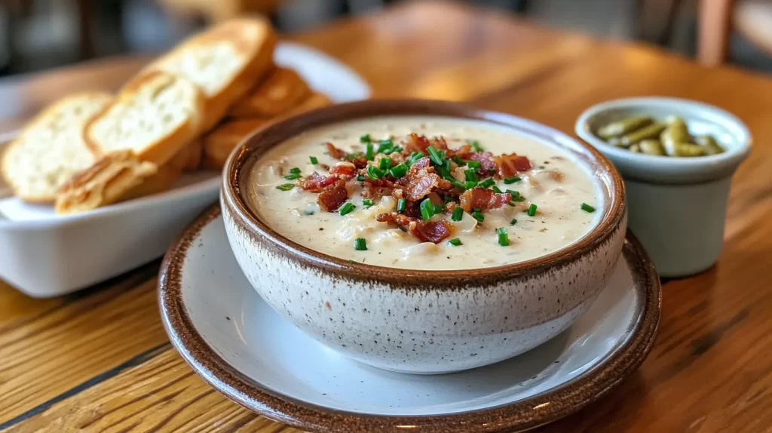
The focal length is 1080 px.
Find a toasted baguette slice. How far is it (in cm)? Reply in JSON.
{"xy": [223, 62], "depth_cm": 60.5}
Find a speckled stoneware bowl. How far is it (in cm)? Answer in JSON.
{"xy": [421, 298], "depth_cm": 37.1}
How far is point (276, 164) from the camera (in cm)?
46.9
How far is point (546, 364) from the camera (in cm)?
41.9
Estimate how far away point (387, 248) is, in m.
0.402
